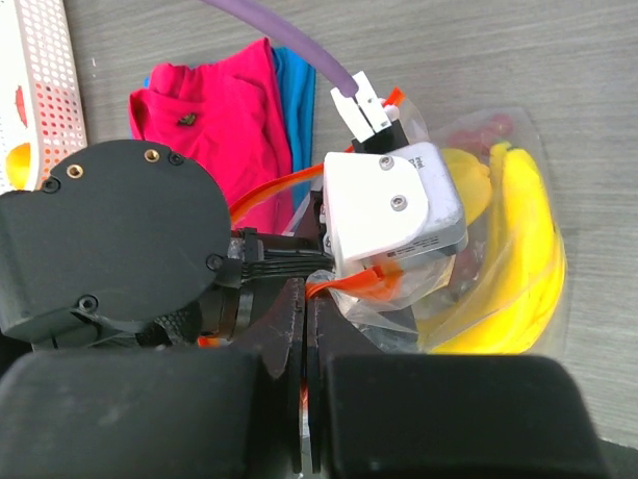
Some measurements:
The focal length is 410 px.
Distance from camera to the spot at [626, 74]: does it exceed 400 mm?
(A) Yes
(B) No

B

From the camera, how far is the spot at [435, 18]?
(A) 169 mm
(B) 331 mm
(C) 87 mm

B

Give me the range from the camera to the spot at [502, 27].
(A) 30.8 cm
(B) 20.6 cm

A

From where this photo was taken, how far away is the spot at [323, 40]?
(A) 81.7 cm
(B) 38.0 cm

B

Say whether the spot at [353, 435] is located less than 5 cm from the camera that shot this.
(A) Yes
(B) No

A

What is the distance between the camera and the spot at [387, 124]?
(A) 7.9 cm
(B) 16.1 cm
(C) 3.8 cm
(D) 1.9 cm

B

